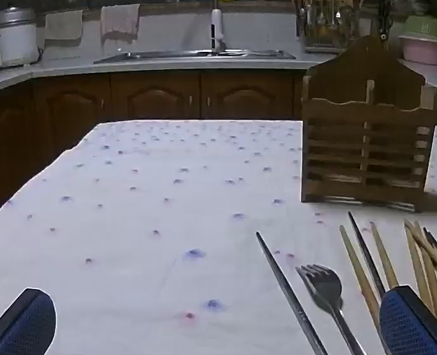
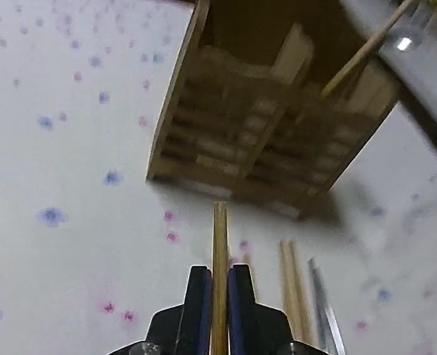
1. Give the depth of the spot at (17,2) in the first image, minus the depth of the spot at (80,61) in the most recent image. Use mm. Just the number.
1654
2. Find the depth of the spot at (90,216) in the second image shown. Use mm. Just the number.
258
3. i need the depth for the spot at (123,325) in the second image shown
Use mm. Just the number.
215
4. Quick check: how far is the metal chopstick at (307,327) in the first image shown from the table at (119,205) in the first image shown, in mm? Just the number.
254
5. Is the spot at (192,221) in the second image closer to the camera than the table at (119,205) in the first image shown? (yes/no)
Yes.
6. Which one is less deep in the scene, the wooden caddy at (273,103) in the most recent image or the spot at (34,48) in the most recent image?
wooden caddy at (273,103) in the most recent image
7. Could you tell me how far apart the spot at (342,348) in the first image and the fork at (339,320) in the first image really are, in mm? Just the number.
27
